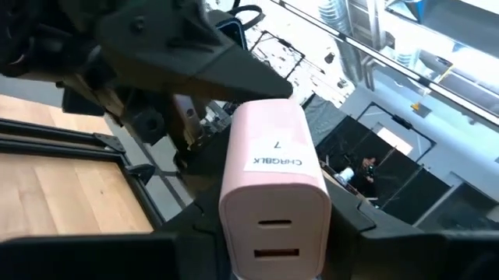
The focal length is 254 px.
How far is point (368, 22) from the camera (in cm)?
349.0
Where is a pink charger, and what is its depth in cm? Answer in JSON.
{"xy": [272, 187], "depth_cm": 6.4}
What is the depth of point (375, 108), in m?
3.89
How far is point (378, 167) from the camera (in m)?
3.54
